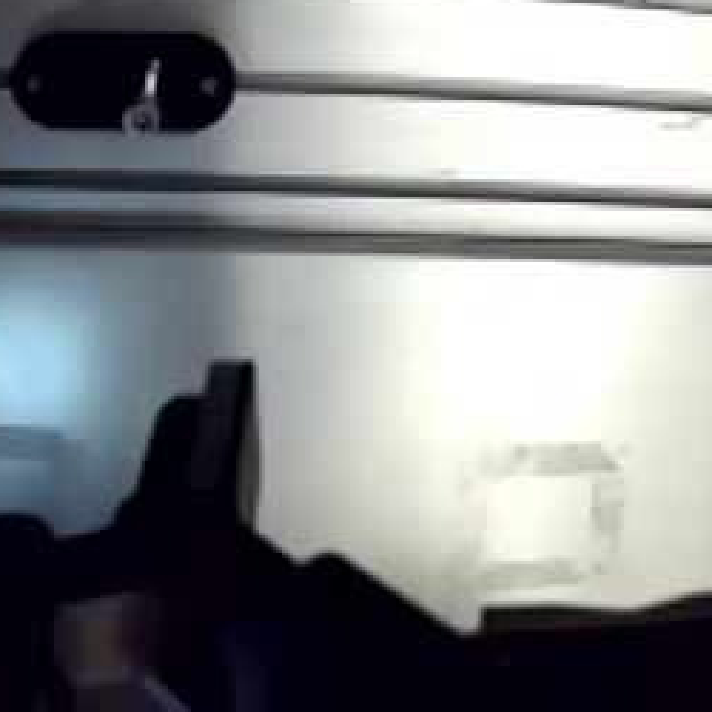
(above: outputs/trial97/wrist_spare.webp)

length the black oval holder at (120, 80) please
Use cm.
10.9

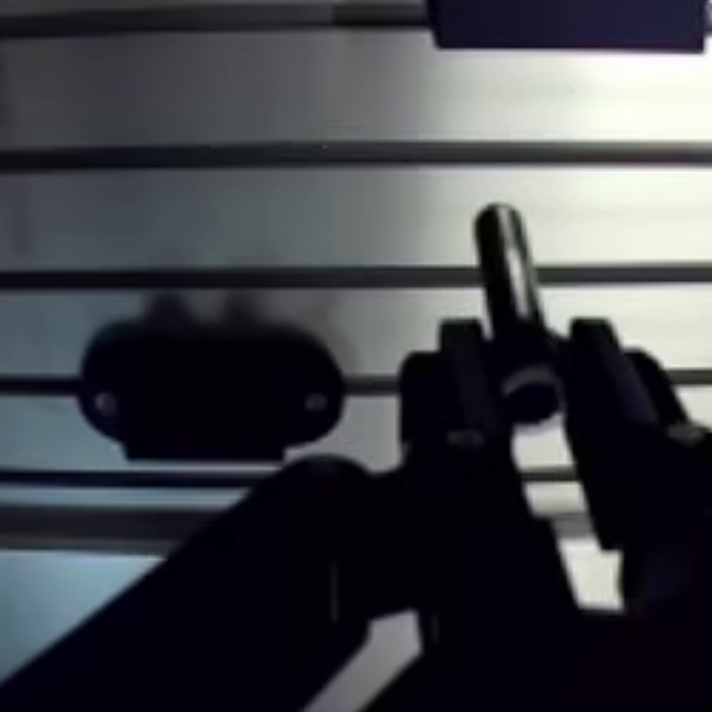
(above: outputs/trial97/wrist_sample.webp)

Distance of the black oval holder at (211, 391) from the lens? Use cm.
41.5

